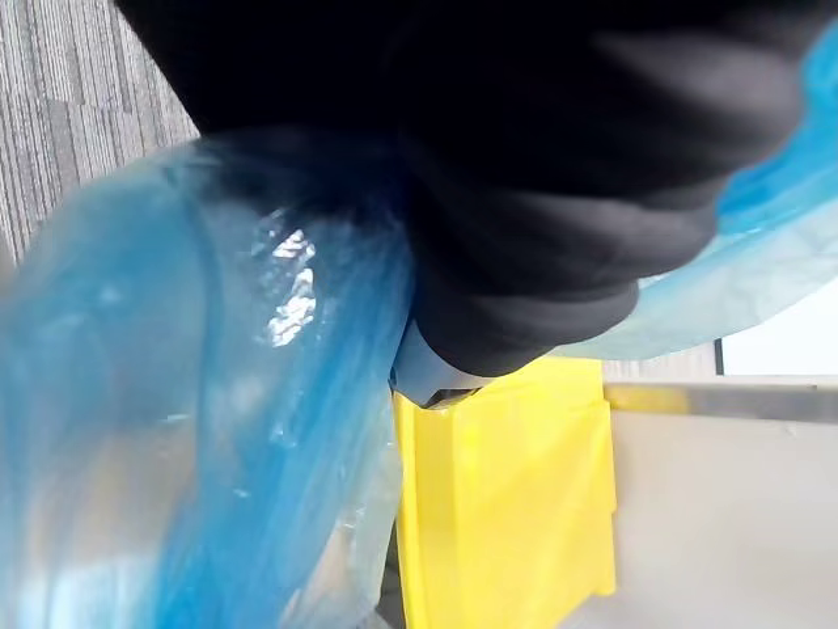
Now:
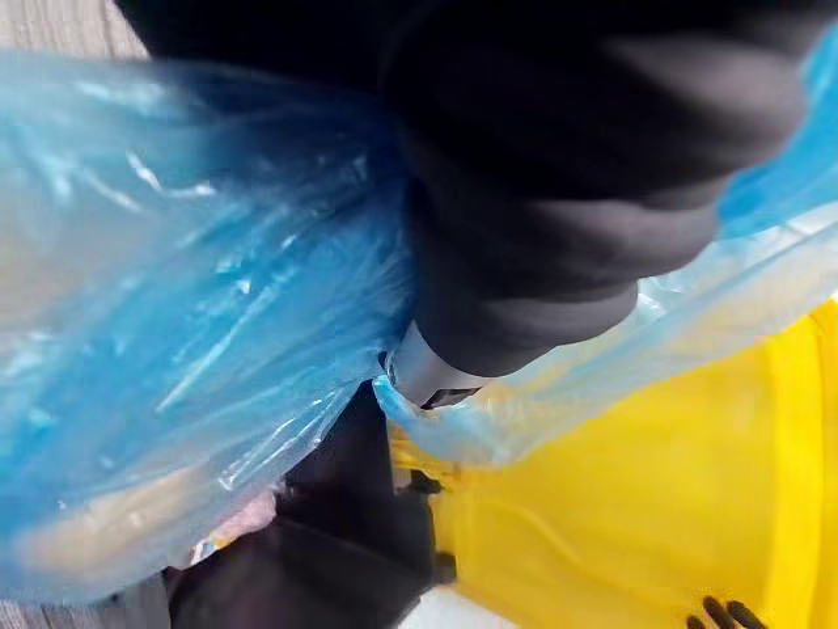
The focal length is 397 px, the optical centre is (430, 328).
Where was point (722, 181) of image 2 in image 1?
on the gripper
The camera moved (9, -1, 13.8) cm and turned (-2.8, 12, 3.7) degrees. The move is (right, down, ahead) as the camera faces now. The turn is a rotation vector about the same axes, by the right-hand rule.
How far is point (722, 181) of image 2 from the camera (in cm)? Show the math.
Same point in image 1: it moves with the camera, so can't triangulate
Depth: about 6.1 cm
